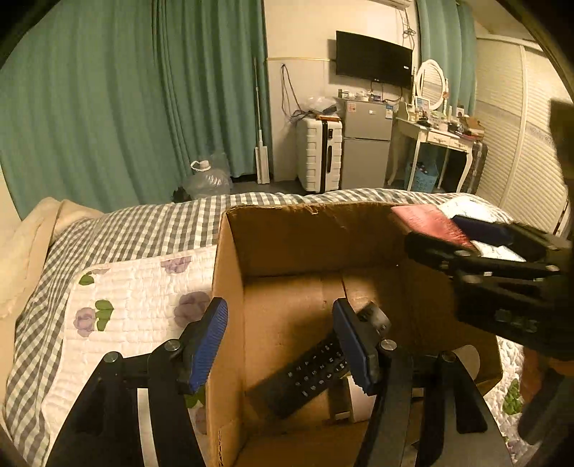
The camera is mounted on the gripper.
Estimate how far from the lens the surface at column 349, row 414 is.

15cm.

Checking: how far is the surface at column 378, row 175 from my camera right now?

161cm.

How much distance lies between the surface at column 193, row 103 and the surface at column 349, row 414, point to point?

211cm.

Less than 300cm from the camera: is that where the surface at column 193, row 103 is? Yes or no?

Yes.

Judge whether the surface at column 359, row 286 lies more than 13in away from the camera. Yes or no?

No.

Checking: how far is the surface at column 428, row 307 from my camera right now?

20cm.

